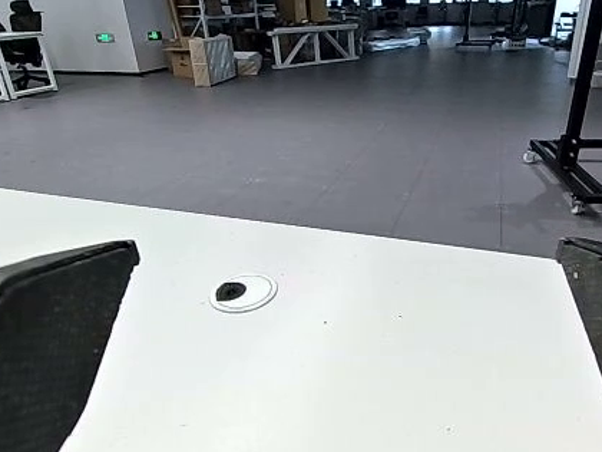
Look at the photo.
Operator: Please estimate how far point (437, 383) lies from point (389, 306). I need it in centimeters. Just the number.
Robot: 8.8
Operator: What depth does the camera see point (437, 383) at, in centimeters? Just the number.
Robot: 29.0
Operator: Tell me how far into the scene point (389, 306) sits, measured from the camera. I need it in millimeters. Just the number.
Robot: 367
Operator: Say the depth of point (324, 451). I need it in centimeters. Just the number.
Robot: 25.5
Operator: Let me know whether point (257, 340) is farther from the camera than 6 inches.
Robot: Yes
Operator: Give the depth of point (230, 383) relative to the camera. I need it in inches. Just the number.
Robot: 12.1
